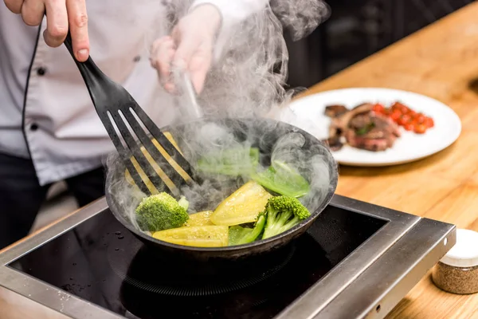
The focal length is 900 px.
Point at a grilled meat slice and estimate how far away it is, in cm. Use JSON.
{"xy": [372, 132], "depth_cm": 139.9}
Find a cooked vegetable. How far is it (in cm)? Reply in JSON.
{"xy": [196, 236], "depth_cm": 103.9}
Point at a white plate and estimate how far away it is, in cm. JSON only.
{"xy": [403, 143], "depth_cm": 141.4}
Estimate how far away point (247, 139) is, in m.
1.195
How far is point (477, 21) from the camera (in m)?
1.968
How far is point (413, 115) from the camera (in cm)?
146.9
